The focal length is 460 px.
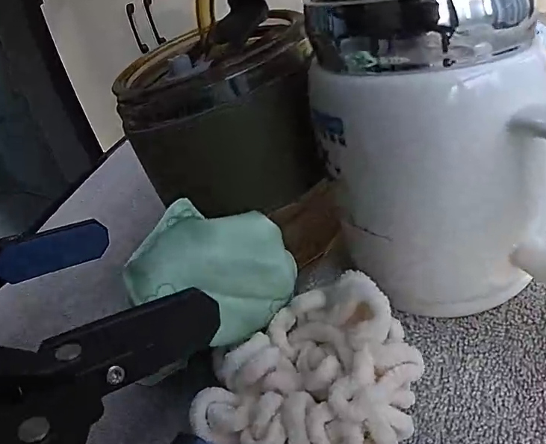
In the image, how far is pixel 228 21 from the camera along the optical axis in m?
0.201

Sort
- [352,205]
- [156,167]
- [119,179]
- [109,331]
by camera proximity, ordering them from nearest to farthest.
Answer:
[109,331] → [352,205] → [156,167] → [119,179]

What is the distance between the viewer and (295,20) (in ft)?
0.595

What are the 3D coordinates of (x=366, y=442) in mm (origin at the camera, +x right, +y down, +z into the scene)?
(25, 64, 120)

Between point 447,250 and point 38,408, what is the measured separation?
0.129 meters

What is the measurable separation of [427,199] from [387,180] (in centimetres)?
1.4

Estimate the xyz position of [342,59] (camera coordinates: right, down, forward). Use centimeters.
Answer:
(1.8, -4.9, 13.0)

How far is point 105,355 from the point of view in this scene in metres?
0.104

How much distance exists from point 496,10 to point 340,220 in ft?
0.315

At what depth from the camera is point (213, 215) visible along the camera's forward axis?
189 millimetres

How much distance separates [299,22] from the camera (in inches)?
7.00

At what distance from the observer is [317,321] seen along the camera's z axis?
0.463 feet

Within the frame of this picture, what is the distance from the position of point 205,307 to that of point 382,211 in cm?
6.4

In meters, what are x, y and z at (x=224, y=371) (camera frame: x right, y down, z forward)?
(-0.017, 0.047, 0.142)

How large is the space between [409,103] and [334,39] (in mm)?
30

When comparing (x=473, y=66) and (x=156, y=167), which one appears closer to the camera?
(x=473, y=66)

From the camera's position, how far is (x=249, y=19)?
0.638 feet

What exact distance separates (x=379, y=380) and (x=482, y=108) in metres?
0.084

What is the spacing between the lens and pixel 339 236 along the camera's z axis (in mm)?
213

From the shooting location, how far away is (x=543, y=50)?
122 millimetres

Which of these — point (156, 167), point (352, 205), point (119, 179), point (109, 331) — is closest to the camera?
point (109, 331)

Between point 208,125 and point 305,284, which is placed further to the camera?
point 305,284

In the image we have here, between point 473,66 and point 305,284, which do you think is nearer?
point 473,66
